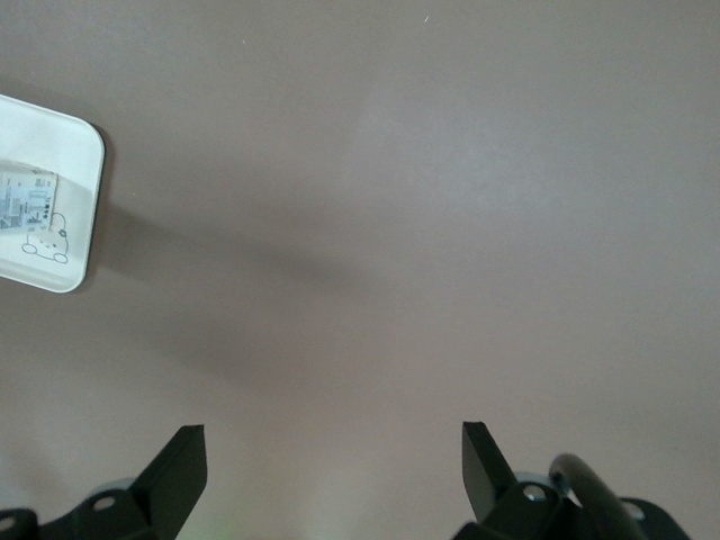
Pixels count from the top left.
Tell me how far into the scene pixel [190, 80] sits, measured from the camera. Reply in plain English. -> 497 millimetres or so.
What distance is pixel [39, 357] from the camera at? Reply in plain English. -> The camera is 589 millimetres from pixel [39, 357].
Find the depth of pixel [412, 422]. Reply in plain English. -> Roughly 579 millimetres.
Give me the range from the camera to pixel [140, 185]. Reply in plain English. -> About 529 millimetres.
